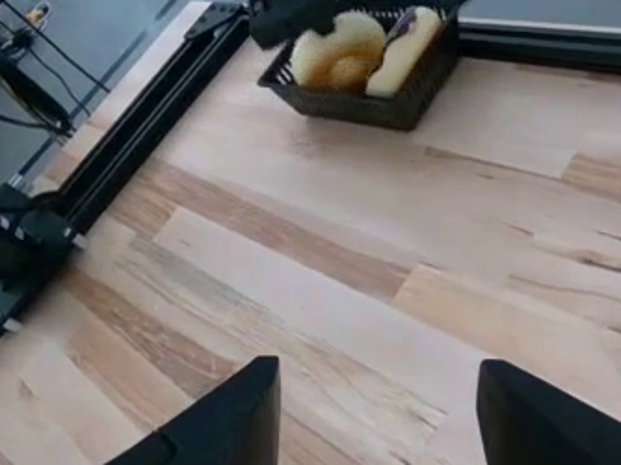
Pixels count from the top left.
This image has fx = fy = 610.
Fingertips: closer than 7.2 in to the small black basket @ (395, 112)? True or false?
False
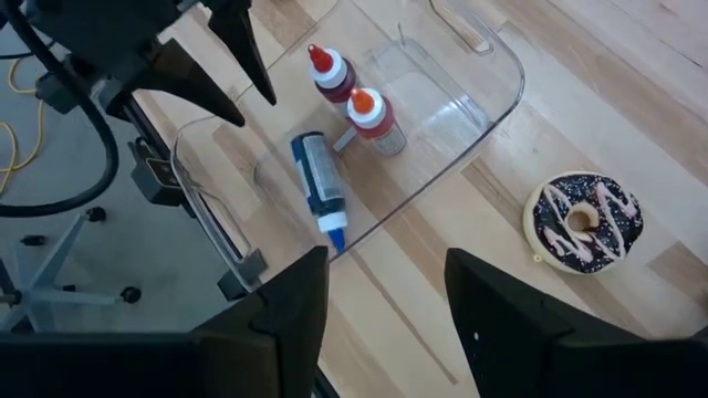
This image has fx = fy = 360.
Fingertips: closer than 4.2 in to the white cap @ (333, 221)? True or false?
False
